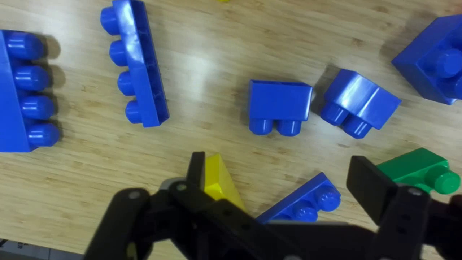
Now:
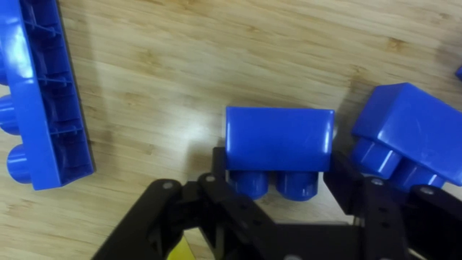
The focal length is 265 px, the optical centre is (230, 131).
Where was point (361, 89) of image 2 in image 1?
[332, 70]
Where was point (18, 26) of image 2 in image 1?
[135, 35]
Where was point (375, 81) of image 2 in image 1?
[341, 65]
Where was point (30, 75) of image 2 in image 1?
[142, 64]
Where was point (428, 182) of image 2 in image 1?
[362, 128]
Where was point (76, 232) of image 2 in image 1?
[158, 152]
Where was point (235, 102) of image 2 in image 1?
[255, 77]
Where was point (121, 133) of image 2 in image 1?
[185, 94]
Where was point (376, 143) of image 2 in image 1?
[335, 105]
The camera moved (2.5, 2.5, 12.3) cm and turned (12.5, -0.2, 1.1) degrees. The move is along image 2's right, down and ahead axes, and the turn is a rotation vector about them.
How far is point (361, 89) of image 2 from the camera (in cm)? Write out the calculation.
In image 1: (332, 70)
Lens distortion: small
With the camera's turn undone = (332, 70) rotated by (-12.5, 0.2, -1.1) degrees = (330, 127)
Disparity in y = 127 - 89 = 38 px
Pixels from centre = 127 - 131 = -4 px
Depth = (focal length · move down - pixels from centre · move ahead) / disparity = (265 · 2.5 - (-4) · 12.3) / 38 = (662.5 - (-49.2)) / 38 = 711.7 / 38 = 18.7 cm
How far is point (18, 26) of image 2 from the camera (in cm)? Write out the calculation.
In image 1: (135, 35)
Lens distortion: small
With the camera's turn undone = (135, 35) rotated by (-12.5, 0.2, -1.1) degrees = (140, 98)
Disparity in x = 140 - 18 = 122 px
Pixels from centre = 140 - 230 = -90 px
Depth = (focal length · move right - pixels from centre · move ahead) / disparity = (265 · 2.5 - (-90) · 12.3) / 122 = (662.5 - (-1107)) / 122 = 1769.5 / 122 = 14.5 cm
